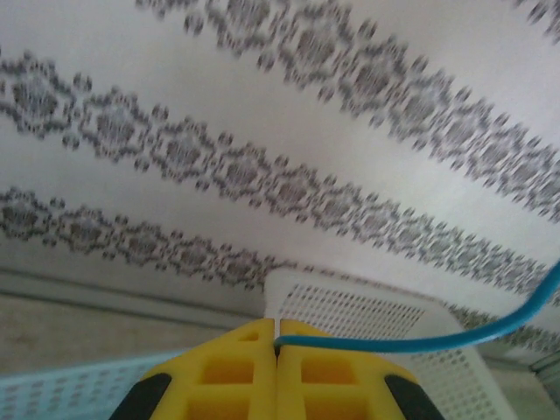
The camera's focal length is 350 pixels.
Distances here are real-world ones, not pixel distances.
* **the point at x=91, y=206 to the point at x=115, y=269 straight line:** 96 mm
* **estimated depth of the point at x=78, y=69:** 256 mm
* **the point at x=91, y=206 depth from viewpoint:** 342 mm
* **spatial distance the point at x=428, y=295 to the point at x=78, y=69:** 542 mm
